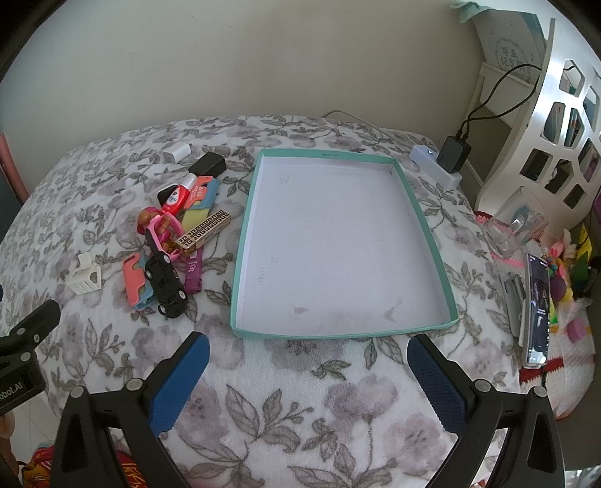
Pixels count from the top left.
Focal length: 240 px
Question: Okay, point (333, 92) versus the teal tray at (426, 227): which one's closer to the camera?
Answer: the teal tray at (426, 227)

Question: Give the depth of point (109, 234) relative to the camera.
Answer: about 29.0 cm

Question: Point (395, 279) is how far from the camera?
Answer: about 25.9 cm

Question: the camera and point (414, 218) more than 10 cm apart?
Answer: yes

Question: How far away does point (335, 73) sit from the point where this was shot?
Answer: about 46.1 cm

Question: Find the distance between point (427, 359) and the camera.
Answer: about 7.8 cm

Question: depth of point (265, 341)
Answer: about 21.4 cm

